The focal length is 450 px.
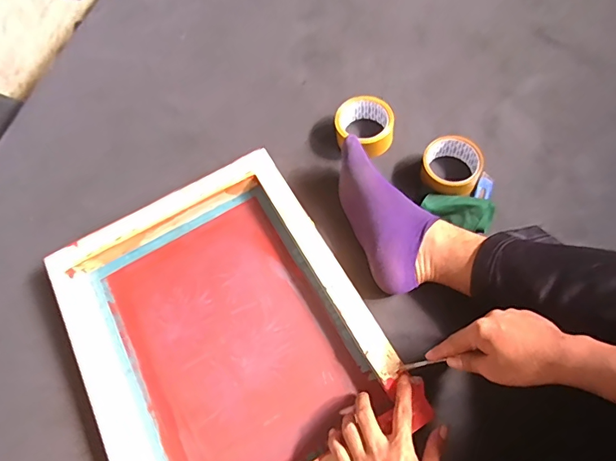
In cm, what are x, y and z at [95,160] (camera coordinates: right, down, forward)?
(-37.4, -12.3, 82.2)

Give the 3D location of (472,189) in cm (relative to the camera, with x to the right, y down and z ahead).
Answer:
(25.5, -6.4, 68.4)

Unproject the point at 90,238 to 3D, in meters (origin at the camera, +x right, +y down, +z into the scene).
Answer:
(-0.324, 0.011, 0.696)

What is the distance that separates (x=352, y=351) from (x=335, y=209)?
0.720 ft

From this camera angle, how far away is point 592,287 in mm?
473

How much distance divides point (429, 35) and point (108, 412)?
79.6 centimetres

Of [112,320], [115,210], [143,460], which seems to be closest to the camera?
[143,460]

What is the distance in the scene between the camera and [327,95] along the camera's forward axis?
0.801 metres

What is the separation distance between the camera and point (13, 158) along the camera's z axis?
840mm

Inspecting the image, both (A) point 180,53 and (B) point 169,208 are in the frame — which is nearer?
(B) point 169,208

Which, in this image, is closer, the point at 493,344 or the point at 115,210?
the point at 493,344

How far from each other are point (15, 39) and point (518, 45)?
113.8 centimetres

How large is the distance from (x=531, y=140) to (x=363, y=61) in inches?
12.92

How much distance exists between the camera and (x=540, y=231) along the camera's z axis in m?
0.604

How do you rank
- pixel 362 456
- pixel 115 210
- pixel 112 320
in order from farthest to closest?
pixel 115 210 → pixel 112 320 → pixel 362 456

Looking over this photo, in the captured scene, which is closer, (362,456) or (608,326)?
(608,326)

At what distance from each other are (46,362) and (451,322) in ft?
1.906

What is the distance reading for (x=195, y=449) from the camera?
1.976 ft

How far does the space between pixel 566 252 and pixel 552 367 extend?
16.3 cm

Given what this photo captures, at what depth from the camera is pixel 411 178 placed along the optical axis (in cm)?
69.3

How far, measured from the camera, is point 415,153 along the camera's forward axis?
28.61 inches

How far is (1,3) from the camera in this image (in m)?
1.184

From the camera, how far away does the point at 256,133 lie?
778 mm
